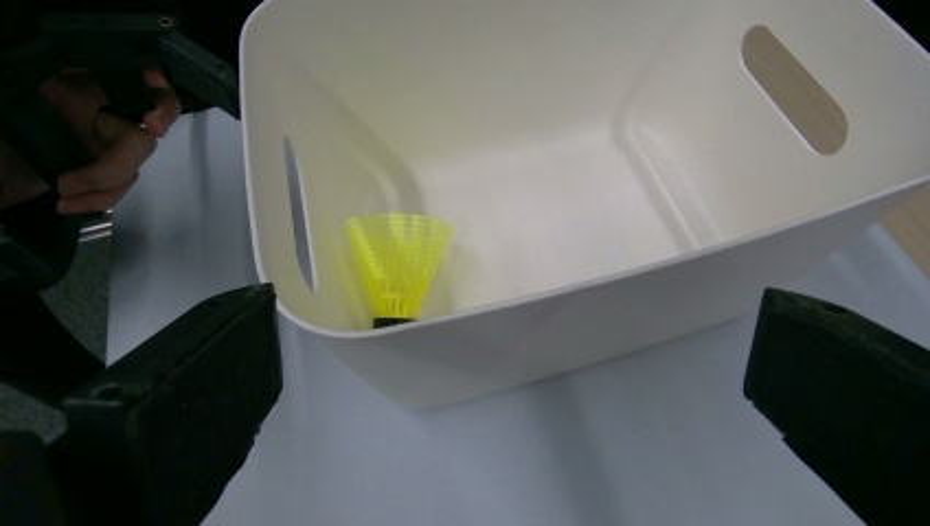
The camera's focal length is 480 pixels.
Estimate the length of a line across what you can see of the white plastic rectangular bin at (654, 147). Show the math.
True span: about 22.4 cm
Opposite edges: (251, 203), (893, 203)
Span in pixels = 893 - 251 = 642 px
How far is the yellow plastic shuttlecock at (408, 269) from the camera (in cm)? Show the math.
True span: about 5.7 cm
Opposite edges: (396, 212), (418, 311)
Span in pixels = sqrt((418 - 396)^2 + (311 - 212)^2) = 101 px
Depth = focal length * true span / span in pixels = 480 * 5.7 / 101 = 27.1 cm
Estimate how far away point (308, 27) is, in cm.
23.5
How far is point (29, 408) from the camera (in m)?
0.95
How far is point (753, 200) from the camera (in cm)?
27.8
